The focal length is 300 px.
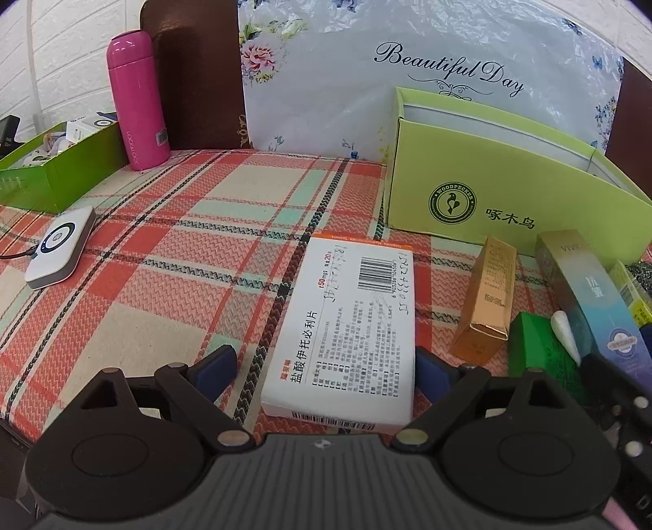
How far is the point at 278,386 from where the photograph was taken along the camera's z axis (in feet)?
0.41

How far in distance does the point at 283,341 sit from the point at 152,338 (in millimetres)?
83

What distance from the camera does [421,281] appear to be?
193 mm

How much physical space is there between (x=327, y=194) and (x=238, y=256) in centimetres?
10.6

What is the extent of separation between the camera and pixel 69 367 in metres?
0.13

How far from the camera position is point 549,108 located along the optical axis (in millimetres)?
239

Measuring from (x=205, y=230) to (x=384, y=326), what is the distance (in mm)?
160

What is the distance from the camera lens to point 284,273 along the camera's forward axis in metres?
0.20

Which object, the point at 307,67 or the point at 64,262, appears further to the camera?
the point at 307,67

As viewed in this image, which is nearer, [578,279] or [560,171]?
[578,279]

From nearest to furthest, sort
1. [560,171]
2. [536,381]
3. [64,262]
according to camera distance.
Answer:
[536,381]
[560,171]
[64,262]

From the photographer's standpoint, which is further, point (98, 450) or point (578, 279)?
point (578, 279)

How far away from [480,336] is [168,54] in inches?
18.12

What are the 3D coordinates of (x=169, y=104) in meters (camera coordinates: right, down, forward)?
(-0.215, -0.242, 0.339)

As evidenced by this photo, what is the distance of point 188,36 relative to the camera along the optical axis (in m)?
0.27

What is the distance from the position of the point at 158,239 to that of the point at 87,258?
2.81 inches

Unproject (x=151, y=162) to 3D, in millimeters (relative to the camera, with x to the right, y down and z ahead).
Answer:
(-231, -154, 344)

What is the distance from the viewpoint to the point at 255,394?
0.14 metres

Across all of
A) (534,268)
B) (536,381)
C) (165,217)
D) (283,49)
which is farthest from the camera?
(283,49)

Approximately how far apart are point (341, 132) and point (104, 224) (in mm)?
282

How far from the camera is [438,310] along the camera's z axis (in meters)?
0.18

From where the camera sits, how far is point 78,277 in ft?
0.61

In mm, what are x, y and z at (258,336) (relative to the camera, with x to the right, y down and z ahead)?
(-35, 34, 163)
